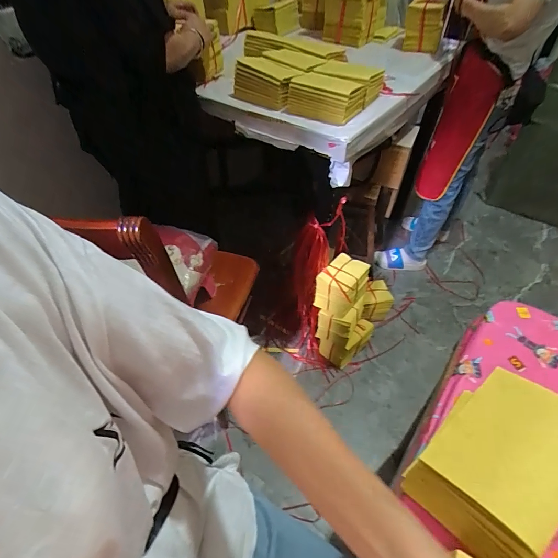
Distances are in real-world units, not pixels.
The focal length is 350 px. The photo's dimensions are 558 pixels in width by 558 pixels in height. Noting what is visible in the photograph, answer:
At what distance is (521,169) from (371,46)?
83.9cm

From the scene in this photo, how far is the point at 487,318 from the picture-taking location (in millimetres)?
567

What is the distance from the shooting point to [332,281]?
112.4 centimetres

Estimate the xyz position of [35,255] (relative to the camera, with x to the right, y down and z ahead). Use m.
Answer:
(-0.142, -0.014, 0.202)

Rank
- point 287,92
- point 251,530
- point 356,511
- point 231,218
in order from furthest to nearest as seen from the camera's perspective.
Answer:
point 231,218
point 287,92
point 251,530
point 356,511

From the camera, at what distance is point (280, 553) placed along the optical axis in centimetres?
50.1

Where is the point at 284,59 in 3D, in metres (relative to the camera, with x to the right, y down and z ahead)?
(0.015, -0.582, 0.924)

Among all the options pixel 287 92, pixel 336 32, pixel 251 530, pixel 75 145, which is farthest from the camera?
pixel 336 32

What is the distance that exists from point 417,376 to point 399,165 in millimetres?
757

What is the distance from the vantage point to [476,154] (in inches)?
49.55

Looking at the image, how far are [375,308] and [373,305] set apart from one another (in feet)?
0.053

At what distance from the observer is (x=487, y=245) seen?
5.444 ft

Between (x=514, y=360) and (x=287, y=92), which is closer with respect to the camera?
(x=514, y=360)

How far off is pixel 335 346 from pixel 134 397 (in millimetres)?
1048

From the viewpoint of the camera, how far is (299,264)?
116.6cm

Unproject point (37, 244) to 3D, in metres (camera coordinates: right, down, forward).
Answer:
(-0.143, -0.020, 0.207)

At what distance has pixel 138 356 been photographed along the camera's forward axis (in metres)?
0.268

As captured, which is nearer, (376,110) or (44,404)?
(44,404)

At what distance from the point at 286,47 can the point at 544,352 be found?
2.939ft

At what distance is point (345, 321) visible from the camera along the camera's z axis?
1158 millimetres

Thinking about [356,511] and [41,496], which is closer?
[41,496]

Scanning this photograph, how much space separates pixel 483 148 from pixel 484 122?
137 mm

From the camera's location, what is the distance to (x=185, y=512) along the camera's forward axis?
43.0cm
